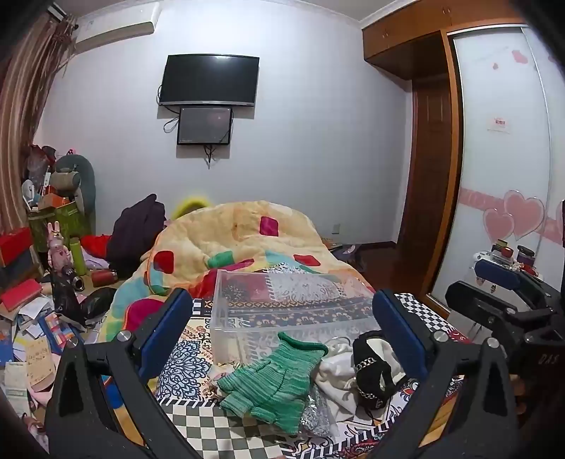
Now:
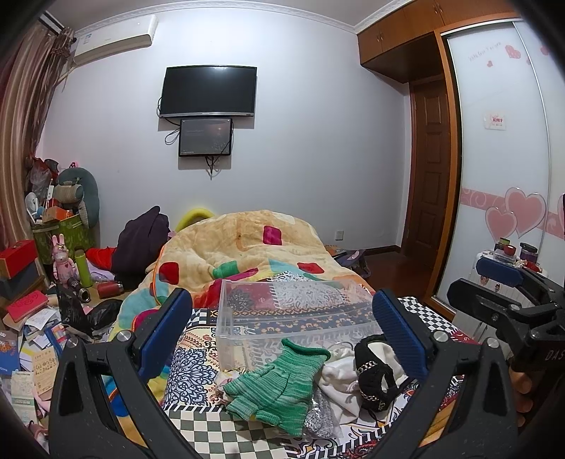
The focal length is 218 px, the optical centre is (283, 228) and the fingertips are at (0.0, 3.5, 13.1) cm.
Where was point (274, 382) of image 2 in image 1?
[271, 377]
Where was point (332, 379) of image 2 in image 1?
[329, 375]
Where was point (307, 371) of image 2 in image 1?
[304, 366]
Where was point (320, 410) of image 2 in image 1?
[317, 407]
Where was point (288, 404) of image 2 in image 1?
[284, 401]
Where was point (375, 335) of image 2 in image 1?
[373, 331]
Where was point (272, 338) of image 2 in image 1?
[268, 331]
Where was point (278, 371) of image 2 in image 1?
[274, 366]
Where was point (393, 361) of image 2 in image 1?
[391, 358]
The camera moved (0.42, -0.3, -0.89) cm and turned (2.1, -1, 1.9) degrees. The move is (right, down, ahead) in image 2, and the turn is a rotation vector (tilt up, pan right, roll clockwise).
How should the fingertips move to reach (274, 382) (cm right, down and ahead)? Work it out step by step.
Match in image 1: (271, 377)
Lens distortion: too large to triangulate
Depth ≈ 16.7 cm
Right of the camera ≈ -0.8 cm
Down from the camera ≈ 14.5 cm
Offset = (right, down, depth) - fingertips = (-0.8, 14.5, 16.7) - (0.0, 3.5, 13.1) = (-0.8, 11.0, 3.6) cm
Would the fingertips close on that exact spot? no
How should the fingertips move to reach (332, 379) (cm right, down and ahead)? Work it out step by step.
Match in image 1: (329, 375)
Lens distortion: too large to triangulate
Depth ≈ 19.1 cm
Right of the camera ≈ 5.4 cm
Down from the camera ≈ 16.5 cm
Offset = (right, down, depth) - fingertips = (5.4, 16.5, 19.1) - (0.0, 3.5, 13.1) = (5.4, 13.0, 6.0) cm
Would the fingertips close on that exact spot? no
